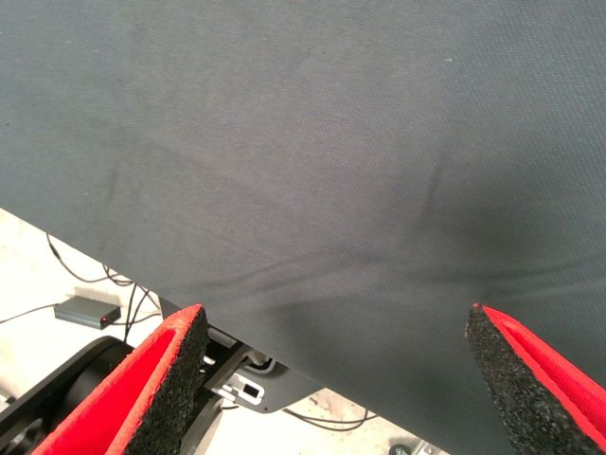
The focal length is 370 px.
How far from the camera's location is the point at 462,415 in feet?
0.451

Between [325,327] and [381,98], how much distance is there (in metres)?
0.086

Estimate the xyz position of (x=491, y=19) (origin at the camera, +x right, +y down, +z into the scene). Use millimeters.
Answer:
(53, -61, 102)

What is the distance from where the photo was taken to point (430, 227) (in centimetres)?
12.2

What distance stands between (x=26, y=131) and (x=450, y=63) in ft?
0.551

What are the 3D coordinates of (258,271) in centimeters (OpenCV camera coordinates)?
(-1.9, 1.5, 14.3)

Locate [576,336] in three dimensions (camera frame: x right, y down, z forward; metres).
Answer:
(0.090, 0.034, 0.119)

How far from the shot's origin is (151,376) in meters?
0.072

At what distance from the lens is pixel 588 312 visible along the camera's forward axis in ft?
0.381

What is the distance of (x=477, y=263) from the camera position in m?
0.121

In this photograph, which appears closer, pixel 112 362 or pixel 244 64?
pixel 244 64

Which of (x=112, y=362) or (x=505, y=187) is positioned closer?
(x=505, y=187)

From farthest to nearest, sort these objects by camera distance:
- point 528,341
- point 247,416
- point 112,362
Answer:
1. point 247,416
2. point 112,362
3. point 528,341

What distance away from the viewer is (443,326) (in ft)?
0.427

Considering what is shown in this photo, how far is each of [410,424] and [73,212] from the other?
0.550ft

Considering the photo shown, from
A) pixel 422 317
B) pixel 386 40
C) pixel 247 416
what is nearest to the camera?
pixel 386 40

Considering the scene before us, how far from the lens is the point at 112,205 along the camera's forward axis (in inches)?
6.00

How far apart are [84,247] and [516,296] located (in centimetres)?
17.6

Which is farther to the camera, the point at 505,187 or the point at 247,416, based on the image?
the point at 247,416

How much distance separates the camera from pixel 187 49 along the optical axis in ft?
0.415

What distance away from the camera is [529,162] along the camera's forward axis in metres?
0.109

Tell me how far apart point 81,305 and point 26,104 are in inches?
57.14

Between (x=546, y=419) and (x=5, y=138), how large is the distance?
21.2 centimetres
